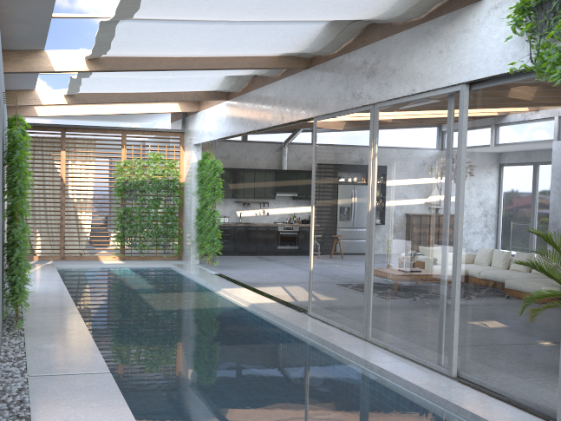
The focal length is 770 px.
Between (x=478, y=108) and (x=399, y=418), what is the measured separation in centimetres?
291

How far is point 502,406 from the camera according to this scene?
6.36 metres

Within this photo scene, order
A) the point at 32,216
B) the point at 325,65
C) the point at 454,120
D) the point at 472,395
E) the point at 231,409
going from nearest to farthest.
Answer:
the point at 231,409 < the point at 472,395 < the point at 454,120 < the point at 325,65 < the point at 32,216

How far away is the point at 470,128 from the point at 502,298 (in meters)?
1.60

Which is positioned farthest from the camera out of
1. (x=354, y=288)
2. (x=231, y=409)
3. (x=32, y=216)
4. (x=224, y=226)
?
(x=224, y=226)

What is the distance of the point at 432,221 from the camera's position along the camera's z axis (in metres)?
7.70

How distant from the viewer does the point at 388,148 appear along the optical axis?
28.3ft

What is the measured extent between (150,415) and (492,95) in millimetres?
4022

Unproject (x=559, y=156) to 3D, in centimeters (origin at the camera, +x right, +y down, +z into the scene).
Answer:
(215, -41, 613)

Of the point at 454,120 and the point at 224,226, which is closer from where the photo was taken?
the point at 454,120

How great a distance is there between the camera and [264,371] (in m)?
7.54

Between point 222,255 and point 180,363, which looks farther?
point 222,255

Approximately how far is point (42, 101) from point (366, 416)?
384 inches

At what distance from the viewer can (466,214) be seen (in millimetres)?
7304

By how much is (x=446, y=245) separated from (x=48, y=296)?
21.9ft

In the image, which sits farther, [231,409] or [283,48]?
[283,48]

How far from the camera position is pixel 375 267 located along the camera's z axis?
882cm

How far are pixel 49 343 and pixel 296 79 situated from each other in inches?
210

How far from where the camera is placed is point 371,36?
9081 mm

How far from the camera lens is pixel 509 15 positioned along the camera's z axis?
631cm

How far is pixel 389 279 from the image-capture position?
8.51 m

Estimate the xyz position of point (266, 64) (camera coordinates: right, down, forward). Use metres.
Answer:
(-0.20, -2.00, 10.67)

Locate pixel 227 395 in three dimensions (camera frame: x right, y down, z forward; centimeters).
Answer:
(-46, 160, 658)
